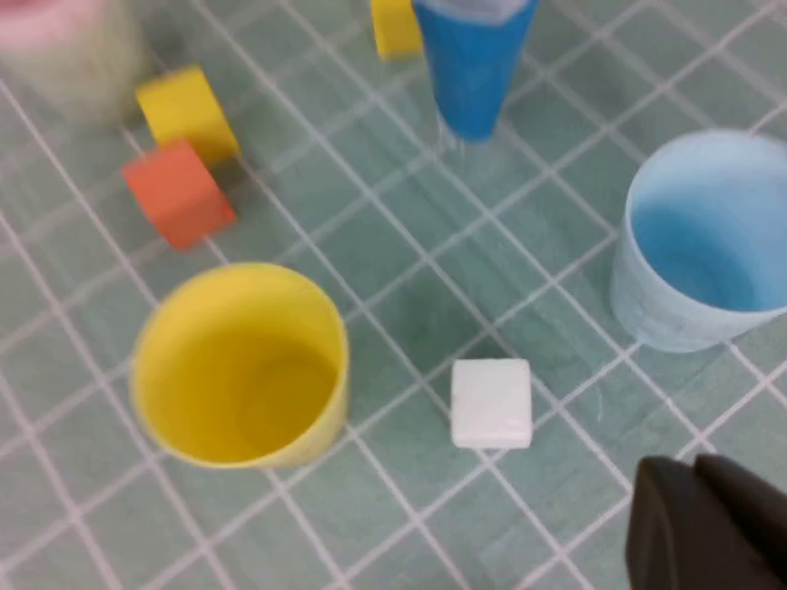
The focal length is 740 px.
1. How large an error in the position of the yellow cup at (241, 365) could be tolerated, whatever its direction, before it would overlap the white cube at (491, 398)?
4.3 centimeters.
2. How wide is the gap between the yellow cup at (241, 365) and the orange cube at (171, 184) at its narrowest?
7.0 centimeters.
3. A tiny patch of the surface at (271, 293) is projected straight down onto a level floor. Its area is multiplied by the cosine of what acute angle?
86 degrees.
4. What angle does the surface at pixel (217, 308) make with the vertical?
5 degrees.
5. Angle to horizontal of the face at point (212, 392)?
79 degrees.
